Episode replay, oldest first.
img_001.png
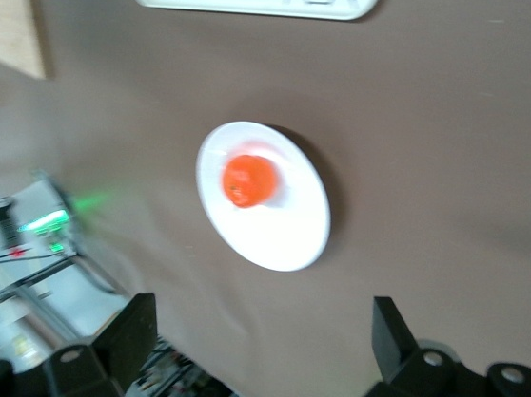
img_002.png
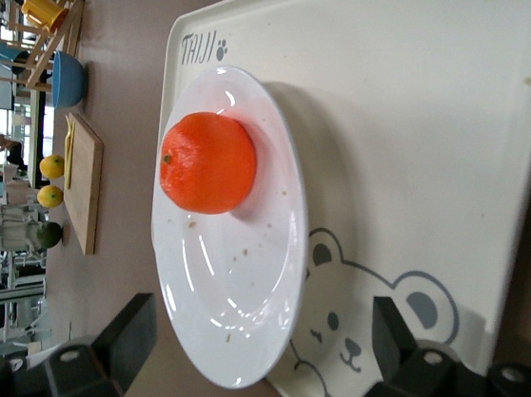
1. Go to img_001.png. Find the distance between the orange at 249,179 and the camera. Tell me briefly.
Looks like 477 millimetres.
